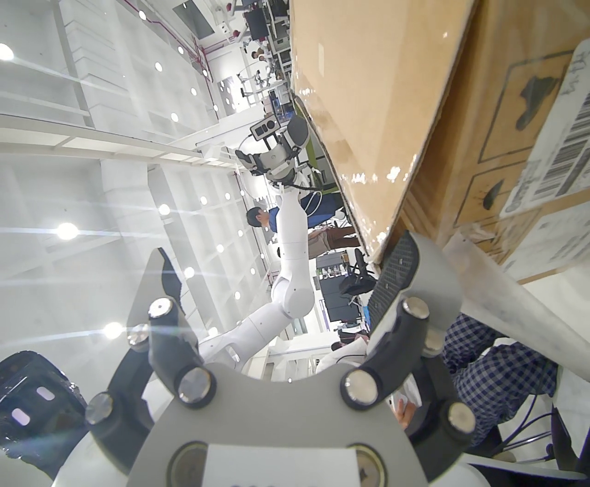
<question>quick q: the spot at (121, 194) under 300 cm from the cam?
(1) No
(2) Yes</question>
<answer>(1) No</answer>
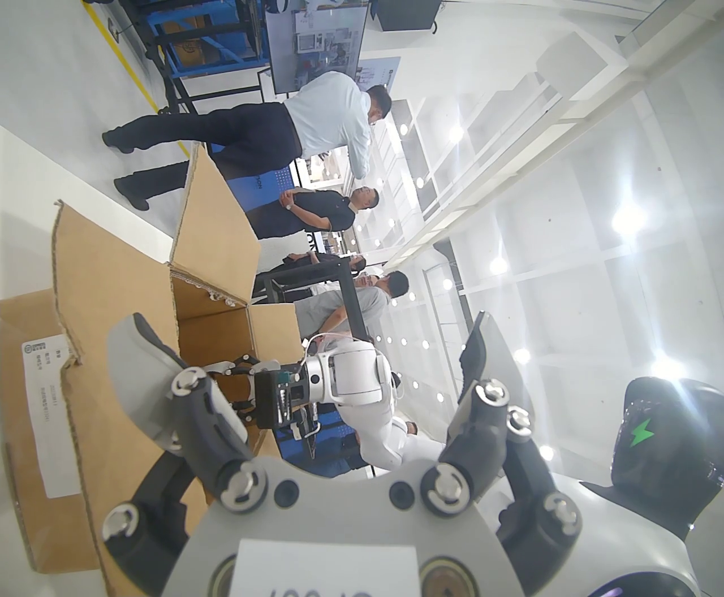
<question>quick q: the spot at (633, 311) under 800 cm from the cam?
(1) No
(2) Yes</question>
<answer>(2) Yes</answer>
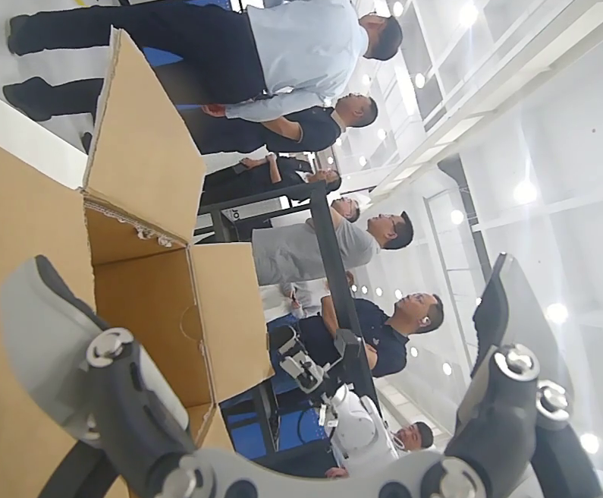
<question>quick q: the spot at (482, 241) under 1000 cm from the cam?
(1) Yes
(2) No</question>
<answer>(1) Yes</answer>
